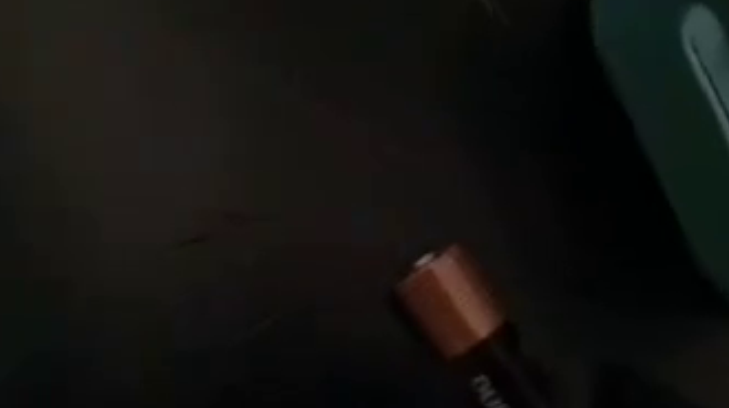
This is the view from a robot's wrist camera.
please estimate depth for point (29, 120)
134 mm from the camera.

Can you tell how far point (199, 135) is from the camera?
Approximately 137 mm.

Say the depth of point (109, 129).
Maybe 135 mm.

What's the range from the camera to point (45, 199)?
132 mm from the camera.

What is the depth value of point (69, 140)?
Somewhere near 134 mm.

